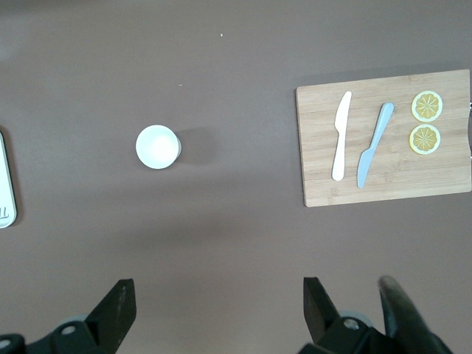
Planning a pinch grasp on the white cup: how wide is it?
approx. 0.077 m

i need the depth for the white cup
approx. 0.518 m

